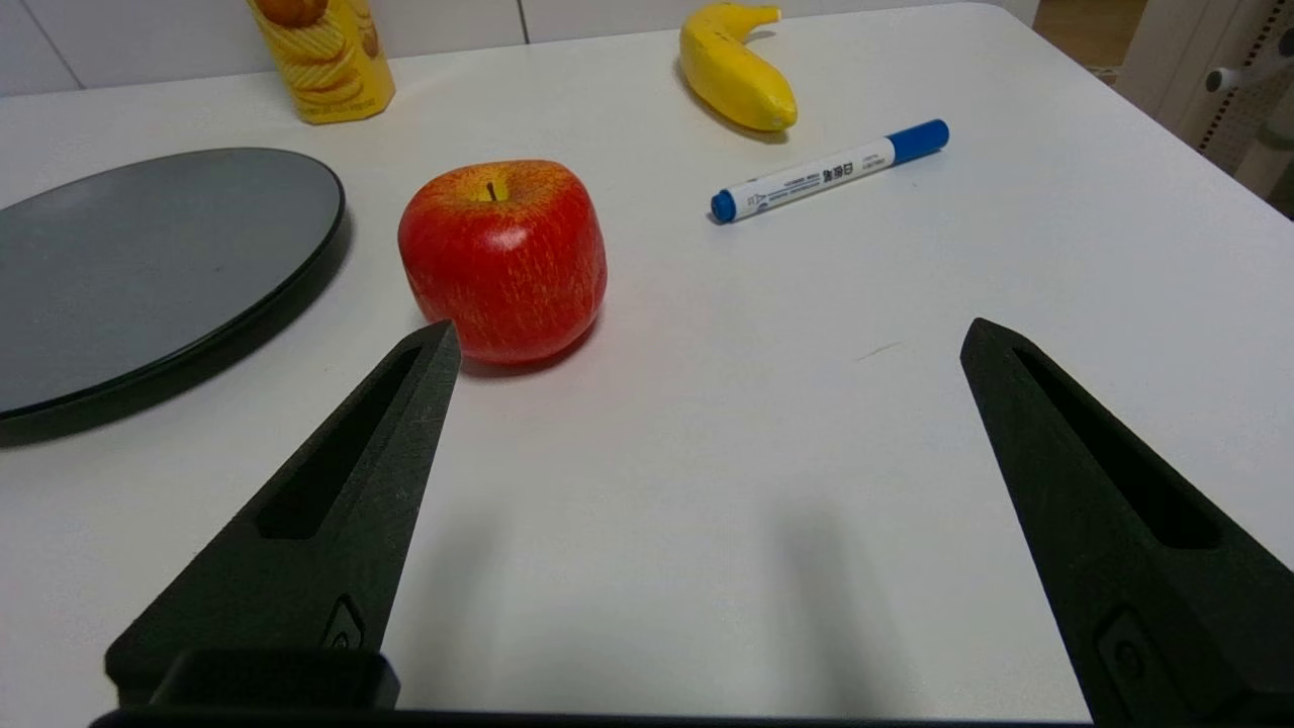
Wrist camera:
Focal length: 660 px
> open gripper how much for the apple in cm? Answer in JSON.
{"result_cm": 7.2}
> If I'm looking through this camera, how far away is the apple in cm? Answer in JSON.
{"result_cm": 22.4}
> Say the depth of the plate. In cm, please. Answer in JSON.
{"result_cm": 31.8}
